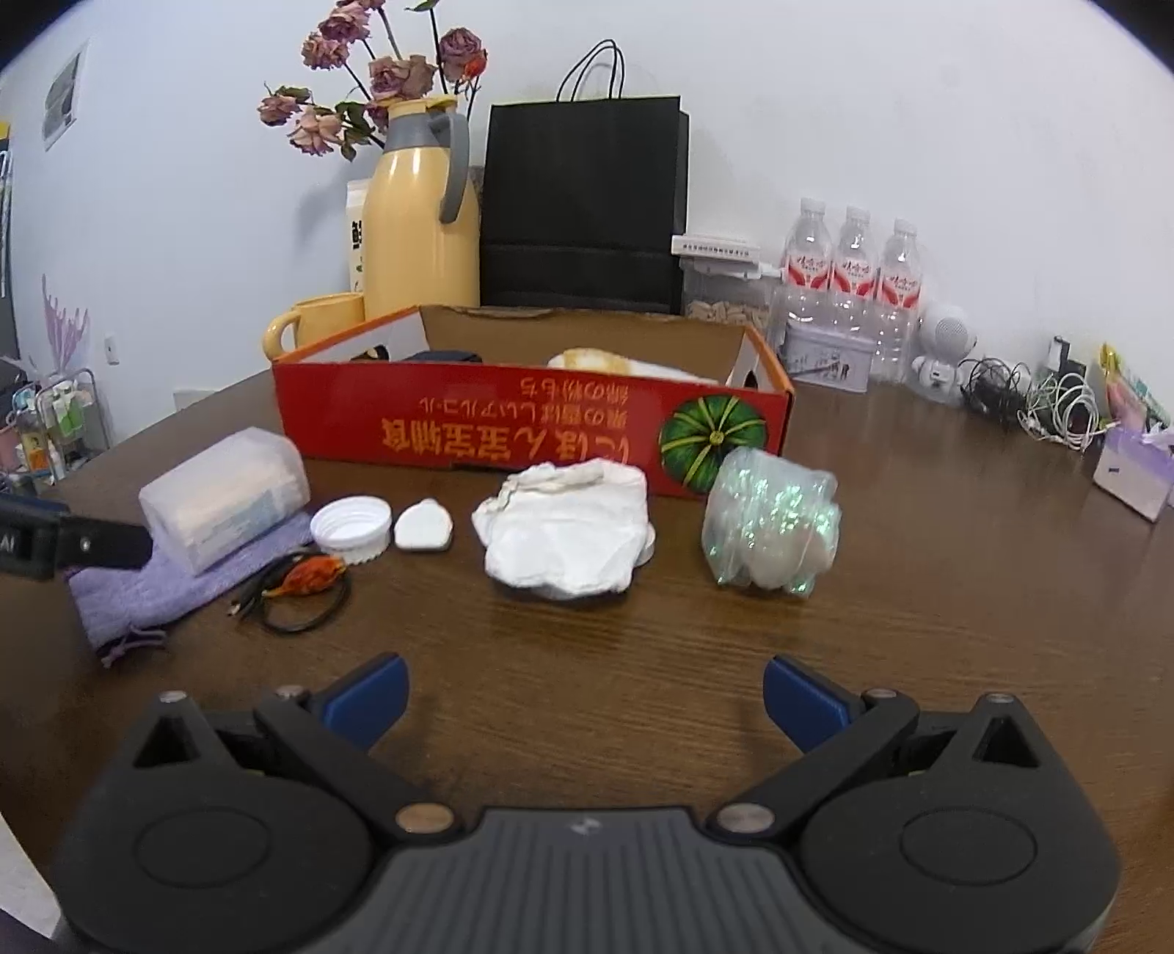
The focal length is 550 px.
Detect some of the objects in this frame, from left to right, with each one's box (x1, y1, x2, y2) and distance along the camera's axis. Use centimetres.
- small white plastic object: [139, 428, 310, 575]; 23.3 cm
- black cable: [229, 547, 351, 636]; 21.2 cm
- yellow mug: [262, 292, 365, 361]; 54.7 cm
- red cardboard box: [273, 307, 793, 496]; 30.0 cm
- small white plastic object: [310, 496, 393, 565]; 24.3 cm
- yellow thermos jug: [363, 96, 480, 320]; 49.1 cm
- small white plastic object: [394, 498, 453, 552]; 25.5 cm
- white cloth: [473, 459, 655, 600]; 24.1 cm
- black paper bag: [481, 97, 689, 313]; 57.3 cm
- clear plastic container: [681, 257, 780, 334]; 57.2 cm
- iridescent plastic bag: [701, 448, 841, 597]; 20.9 cm
- clear plastic bottle: [781, 198, 832, 323]; 58.6 cm
- small white plastic object: [783, 319, 875, 393]; 55.7 cm
- clear plastic bottle: [830, 206, 878, 337]; 57.2 cm
- clear plastic bottle: [870, 219, 922, 382]; 55.1 cm
- black cable: [959, 357, 1030, 430]; 55.3 cm

